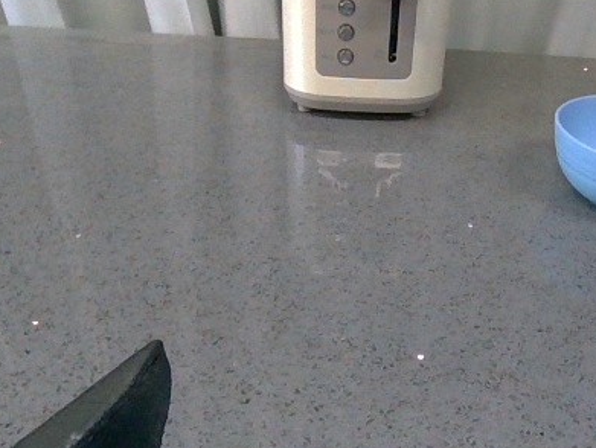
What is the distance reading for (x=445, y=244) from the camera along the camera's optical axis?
0.390 m

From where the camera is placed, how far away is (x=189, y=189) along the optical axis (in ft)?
1.507

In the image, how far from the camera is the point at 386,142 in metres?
0.528

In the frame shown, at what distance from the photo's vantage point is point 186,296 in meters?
0.350

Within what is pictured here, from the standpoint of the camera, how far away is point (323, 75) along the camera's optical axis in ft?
1.771

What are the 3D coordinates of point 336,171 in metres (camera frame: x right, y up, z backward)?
(0.031, 0.041, -0.481)

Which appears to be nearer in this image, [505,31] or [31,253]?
[31,253]

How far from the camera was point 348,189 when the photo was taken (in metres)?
0.456

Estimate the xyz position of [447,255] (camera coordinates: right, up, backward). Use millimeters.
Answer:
(95, -20, -379)

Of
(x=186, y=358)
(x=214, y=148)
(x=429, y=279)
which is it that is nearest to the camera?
(x=186, y=358)

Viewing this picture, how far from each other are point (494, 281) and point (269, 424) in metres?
0.165

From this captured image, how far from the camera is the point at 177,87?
0.653 m

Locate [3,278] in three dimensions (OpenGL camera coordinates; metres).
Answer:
(-0.170, -0.032, -0.371)

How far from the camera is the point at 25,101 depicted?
2.045ft

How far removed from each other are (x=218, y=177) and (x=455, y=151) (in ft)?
0.653

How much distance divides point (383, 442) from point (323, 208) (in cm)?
20.5

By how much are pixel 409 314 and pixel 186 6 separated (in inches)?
23.90

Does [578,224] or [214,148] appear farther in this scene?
[214,148]

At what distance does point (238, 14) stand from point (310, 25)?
31.5 cm

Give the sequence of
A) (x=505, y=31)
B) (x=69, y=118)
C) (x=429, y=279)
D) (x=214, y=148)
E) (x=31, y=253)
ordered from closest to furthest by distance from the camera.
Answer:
(x=429, y=279), (x=31, y=253), (x=214, y=148), (x=69, y=118), (x=505, y=31)

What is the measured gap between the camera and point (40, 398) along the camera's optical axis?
289mm

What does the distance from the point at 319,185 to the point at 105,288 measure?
177 mm

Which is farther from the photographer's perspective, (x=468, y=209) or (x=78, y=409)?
(x=468, y=209)
